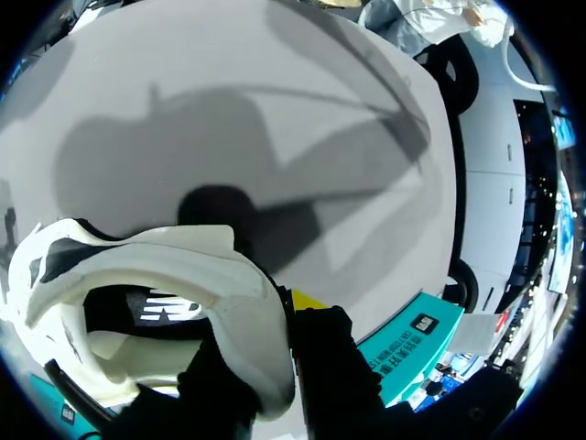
- Tell me the distance from the viewpoint to pixel x=370, y=131. Give it in cm. Tell me briefly.
- It's about 23.8 cm away.
- how far away is pixel x=229, y=143 from the camera in this shot
Give it in cm. Tell me briefly.
- That's 16.4 cm.
- Can you tell if pixel x=196, y=71 is closer to the camera than pixel x=333, y=225?
- Yes
- Say how far pixel x=196, y=71 is from pixel x=320, y=230. Give it in cm. Tell me briefly.
- Somewhere around 22.1 cm.
- From the camera's viewpoint, is pixel x=275, y=115 closer in than pixel x=444, y=211?
- Yes
- Please tell me the depth of pixel x=320, y=230 as seen from the camera. Give it in cm. Tell me briefly.
- It's about 21.9 cm away.
- How long would a straight line from pixel x=275, y=115 to pixel x=333, y=225 be? Give it in cm. Tell me briefly.
- It comes to 14.1 cm.
